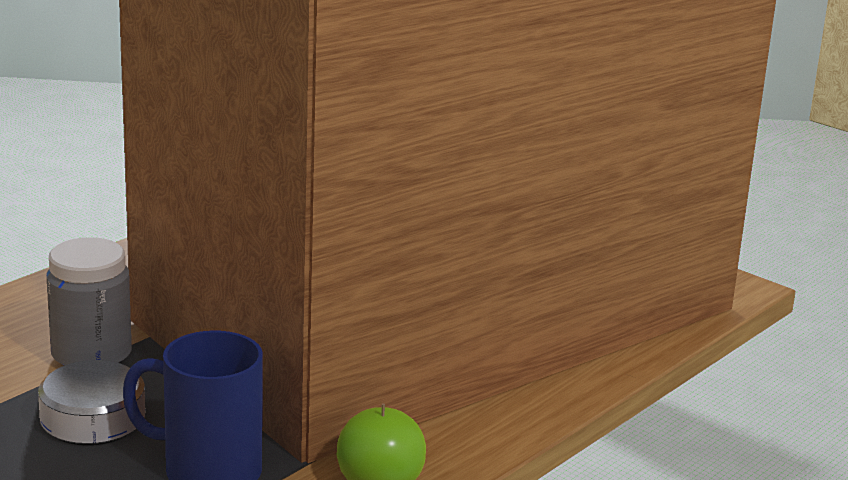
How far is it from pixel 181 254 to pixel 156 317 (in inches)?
3.72

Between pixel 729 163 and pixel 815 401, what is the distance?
1.313 meters

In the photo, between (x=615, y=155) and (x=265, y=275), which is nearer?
(x=265, y=275)

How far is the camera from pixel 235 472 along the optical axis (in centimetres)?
125.3

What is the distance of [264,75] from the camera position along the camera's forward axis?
1.211m

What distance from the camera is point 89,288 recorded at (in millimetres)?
1378

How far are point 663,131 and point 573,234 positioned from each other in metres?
0.123

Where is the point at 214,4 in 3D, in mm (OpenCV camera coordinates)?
(-160, -180, 1247)

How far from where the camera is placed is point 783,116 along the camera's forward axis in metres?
3.903

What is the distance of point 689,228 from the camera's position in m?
1.493

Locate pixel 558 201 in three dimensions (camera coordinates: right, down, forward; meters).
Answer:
(0.113, -0.032, 1.370)

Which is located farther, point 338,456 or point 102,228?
point 102,228

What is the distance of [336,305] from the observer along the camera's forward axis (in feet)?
4.127

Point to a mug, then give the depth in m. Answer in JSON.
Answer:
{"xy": [206, 406], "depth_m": 1.221}

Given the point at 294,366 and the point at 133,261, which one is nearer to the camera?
the point at 294,366

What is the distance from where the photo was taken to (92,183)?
3377 mm

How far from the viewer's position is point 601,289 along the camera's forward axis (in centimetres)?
144.8

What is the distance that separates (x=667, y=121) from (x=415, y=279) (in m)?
0.282
